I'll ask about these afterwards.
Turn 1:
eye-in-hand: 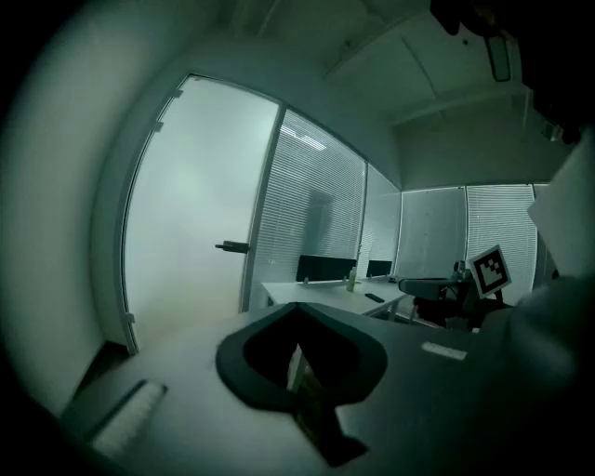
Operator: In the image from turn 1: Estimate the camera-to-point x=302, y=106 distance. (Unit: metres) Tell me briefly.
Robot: Approximately 1.09 meters.
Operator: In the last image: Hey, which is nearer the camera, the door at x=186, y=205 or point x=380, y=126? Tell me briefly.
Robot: The door at x=186, y=205 is closer.
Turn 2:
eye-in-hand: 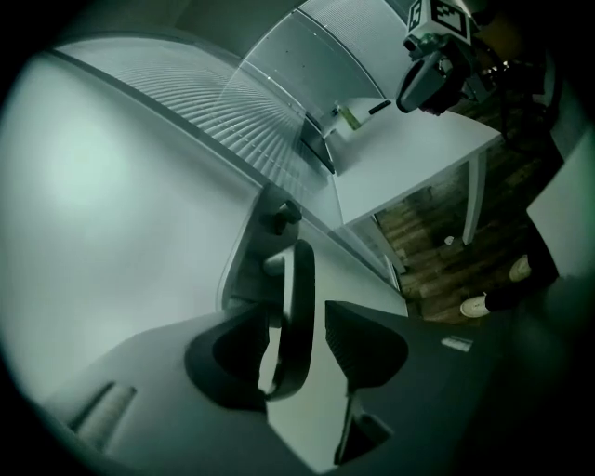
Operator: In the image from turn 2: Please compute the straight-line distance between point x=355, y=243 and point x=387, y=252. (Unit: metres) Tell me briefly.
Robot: approx 0.26 meters
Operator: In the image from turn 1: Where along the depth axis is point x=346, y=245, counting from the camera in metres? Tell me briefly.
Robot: About 1.50 meters.
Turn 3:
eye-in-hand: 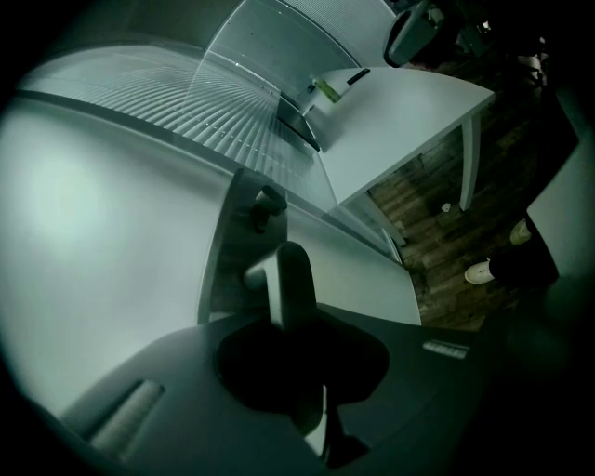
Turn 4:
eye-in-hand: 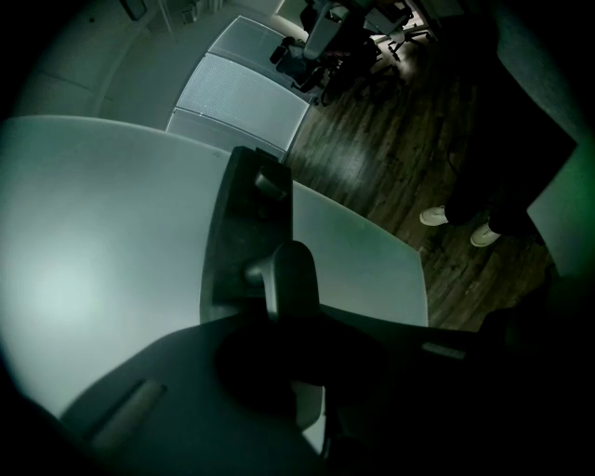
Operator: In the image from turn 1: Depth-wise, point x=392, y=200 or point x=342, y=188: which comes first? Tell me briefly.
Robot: Pretty sure it's point x=342, y=188.
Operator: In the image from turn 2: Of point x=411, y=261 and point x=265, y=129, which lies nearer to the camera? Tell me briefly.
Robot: I'd say point x=265, y=129.
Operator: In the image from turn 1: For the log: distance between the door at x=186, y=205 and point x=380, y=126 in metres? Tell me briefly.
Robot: Somewhere around 2.71 meters.
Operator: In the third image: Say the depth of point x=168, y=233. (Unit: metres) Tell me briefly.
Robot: Looks like 0.12 meters.
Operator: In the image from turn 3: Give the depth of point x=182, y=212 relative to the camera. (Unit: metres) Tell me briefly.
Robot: It's roughly 0.14 meters from the lens.
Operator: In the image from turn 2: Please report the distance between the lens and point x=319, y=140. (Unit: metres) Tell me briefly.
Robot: Roughly 0.78 meters.
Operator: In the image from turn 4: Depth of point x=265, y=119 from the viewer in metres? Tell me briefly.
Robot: Its depth is about 2.13 meters.
